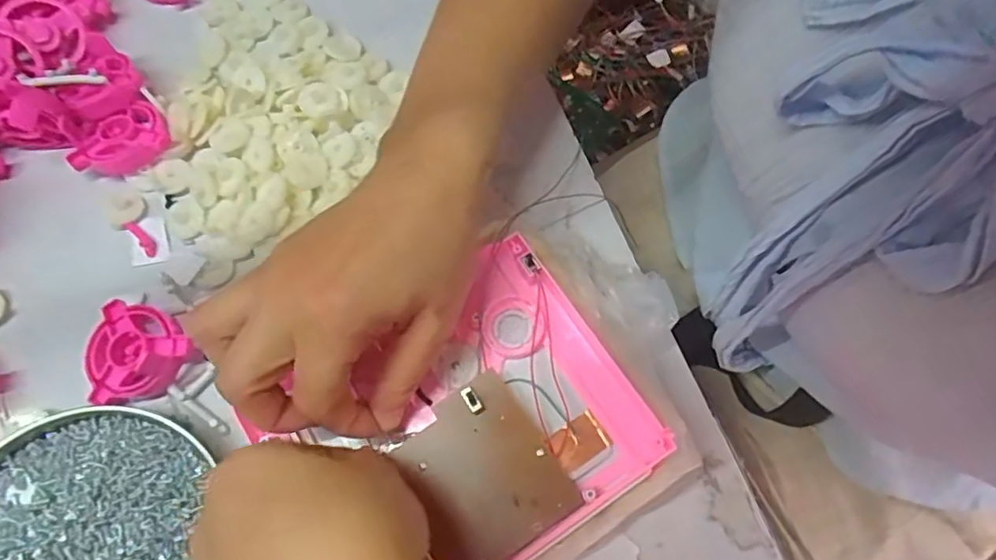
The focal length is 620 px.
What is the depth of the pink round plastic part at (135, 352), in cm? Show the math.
Edges: (83, 355), (201, 355)
Actual size ≈ 6.2 cm
Size in pixels = 201 − 83 = 118 px
Distance = focal length × actual size ÷ size in pixels = 620 × 6.2 ÷ 118 = 32.6 cm
